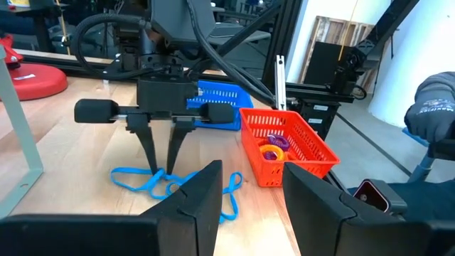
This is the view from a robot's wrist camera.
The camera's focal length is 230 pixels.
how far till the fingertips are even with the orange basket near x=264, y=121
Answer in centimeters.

about 30.7 cm

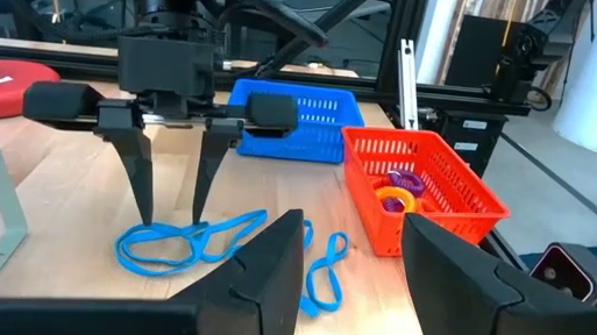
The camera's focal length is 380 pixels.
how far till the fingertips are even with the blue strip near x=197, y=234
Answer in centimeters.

about 17.9 cm

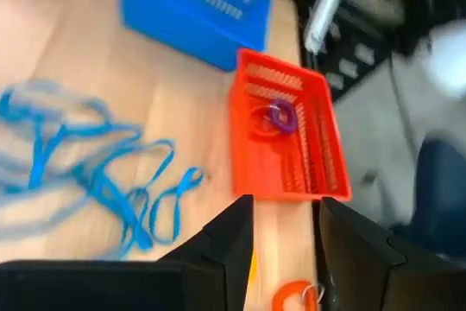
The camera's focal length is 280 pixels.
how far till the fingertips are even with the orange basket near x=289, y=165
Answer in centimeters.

about 20.6 cm

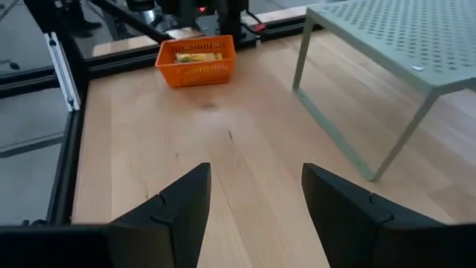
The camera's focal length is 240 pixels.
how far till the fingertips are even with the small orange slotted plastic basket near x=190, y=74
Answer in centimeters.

about 38.2 cm

